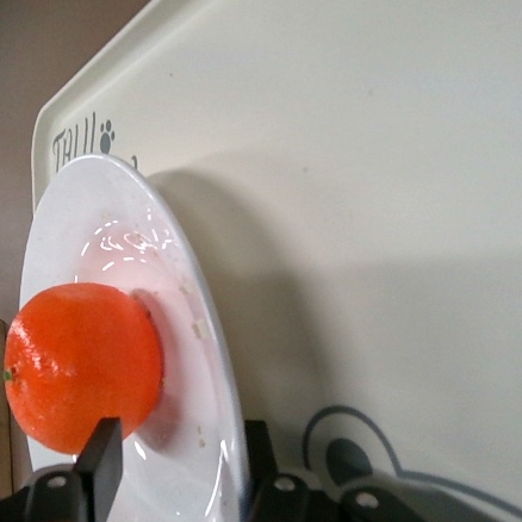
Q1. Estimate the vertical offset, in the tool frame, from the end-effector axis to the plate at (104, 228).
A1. 7.7 cm up

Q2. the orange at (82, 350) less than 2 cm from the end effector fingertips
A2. nope

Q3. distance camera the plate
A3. about 22.9 cm

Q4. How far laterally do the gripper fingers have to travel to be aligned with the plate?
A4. 4.3 cm left

